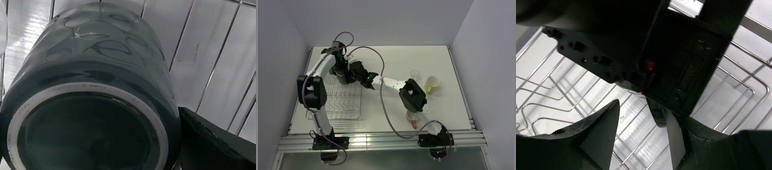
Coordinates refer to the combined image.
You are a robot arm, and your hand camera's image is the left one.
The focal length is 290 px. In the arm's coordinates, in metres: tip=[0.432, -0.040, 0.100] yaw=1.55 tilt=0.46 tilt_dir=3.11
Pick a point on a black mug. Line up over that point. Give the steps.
Black mug: at (89, 120)
Going straight down, the gripper lands at: (91, 111)
Error right in the picture: about 0.001 m
Error up in the picture: about 0.019 m, after correcting for the viewing angle (in raw pixels, the point is below the landing spot)
Picture right, in the arm's axes = (cos(yaw), sin(yaw)) = (cos(1.55), sin(1.55)) = (0.021, 1.000)
Picture up, in the arm's axes = (-sin(yaw), cos(yaw)) = (-1.000, 0.021)
Move = error right * picture right + error up * picture up = 0.001 * (0.021, 1.000) + 0.019 * (-1.000, 0.021) = (-0.019, 0.001) m
Goal = tip + move = (0.432, -0.040) + (-0.019, 0.001) = (0.413, -0.039) m
Length of the move = sqrt((-0.019)^2 + 0.001^2) = 0.019 m
Lined up before the move (within 0.02 m)? 0.019 < 0.02, so yes
